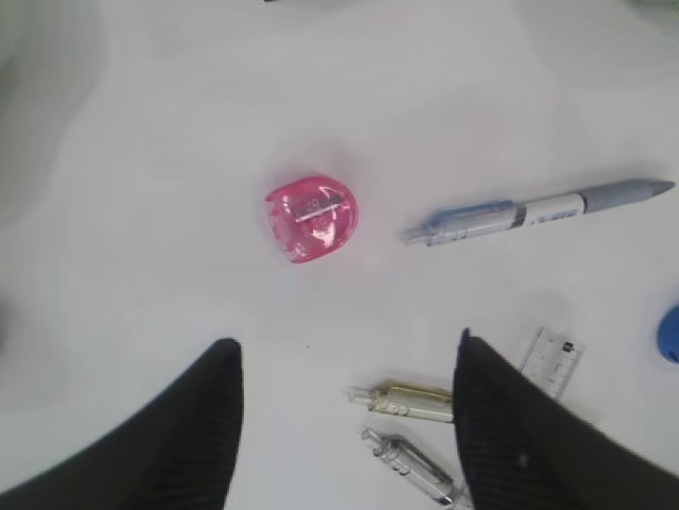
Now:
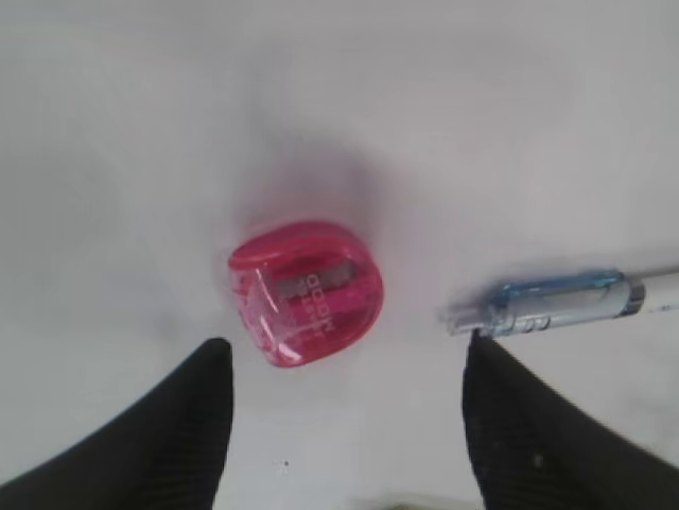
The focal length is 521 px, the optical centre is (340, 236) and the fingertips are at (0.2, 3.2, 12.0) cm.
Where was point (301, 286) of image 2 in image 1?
[308, 206]
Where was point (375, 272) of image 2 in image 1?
[352, 199]
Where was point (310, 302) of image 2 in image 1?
[313, 217]
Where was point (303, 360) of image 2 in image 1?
[310, 257]
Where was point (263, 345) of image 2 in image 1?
[284, 249]
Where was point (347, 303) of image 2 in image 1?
[336, 217]
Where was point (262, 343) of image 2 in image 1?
[284, 247]
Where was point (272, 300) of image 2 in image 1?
[289, 218]
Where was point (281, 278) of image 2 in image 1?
[295, 204]
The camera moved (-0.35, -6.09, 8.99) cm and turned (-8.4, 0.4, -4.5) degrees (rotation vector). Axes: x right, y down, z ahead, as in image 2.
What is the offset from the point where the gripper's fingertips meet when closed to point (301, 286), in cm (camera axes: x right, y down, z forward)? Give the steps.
Same point in image 1: (308, 206)
Lens distortion: small
Without the rotation = (308, 206) rotated by (8.4, -0.4, 4.5) degrees = (309, 126)
Parallax in y = 126 - 286 = -160 px
Pixels from centre = 126 - 236 = -110 px
Depth = (focal length * move down - pixels from centre * move ahead) / parallax = (521 * (-6.09) - (-110) * 8.99) / (-160) = (-3172.89 - (-988.9)) / (-160) = -2183.99 / (-160) = 13.6 cm
Right of the camera = (x - centre x) * depth / focal length = (301 - 340) * 13.6 / 521 = -1.0 cm
Down from the camera = (y - centre y) * depth / focal length = (286 - 236) * 13.6 / 521 = 1.3 cm
From the fingertips = (right, down, depth) - fingertips = (-1.0, 1.3, 13.6) - (0.2, 3.2, 12.0) = (-1.2, -1.9, 1.6) cm
Between the fingers? no
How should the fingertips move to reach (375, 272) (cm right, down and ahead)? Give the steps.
Same point in image 1: (352, 199)
Lens distortion: small
Without the rotation = (352, 199) rotated by (8.4, -0.4, 4.5) degrees = (355, 122)
Parallax in y = 122 - 272 = -150 px
Pixels from centre = 122 - 236 = -114 px
Depth = (focal length * move down - pixels from centre * move ahead) / parallax = (521 * (-6.09) - (-114) * 8.99) / (-150) = (-3172.89 - (-1024.86)) / (-150) = -2148.03 / (-150) = 14.3 cm
Right of the camera = (x - centre x) * depth / focal length = (375 - 340) * 14.3 / 521 = 1.0 cm
Down from the camera = (y - centre y) * depth / focal length = (272 - 236) * 14.3 / 521 = 1.0 cm
From the fingertips = (right, down, depth) - fingertips = (1.0, 1.0, 14.3) - (0.2, 3.2, 12.0) = (0.8, -2.2, 2.3) cm
Between the fingers? no
